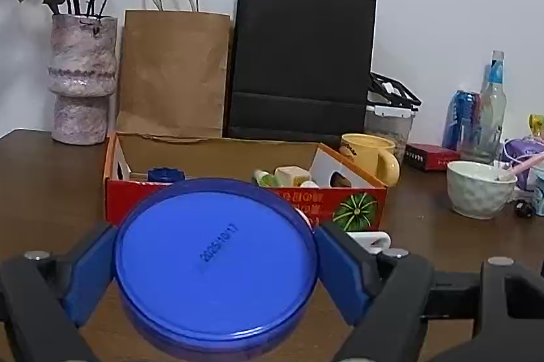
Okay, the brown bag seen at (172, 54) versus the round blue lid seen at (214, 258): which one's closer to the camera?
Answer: Should be the round blue lid.
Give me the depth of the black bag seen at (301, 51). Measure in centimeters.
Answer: The black bag seen at (301, 51) sits about 86.1 cm away.
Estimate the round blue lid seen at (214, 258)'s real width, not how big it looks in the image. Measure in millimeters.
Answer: Approximately 60 mm.
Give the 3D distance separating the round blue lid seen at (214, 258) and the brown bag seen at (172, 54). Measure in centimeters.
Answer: approx 78.5 cm
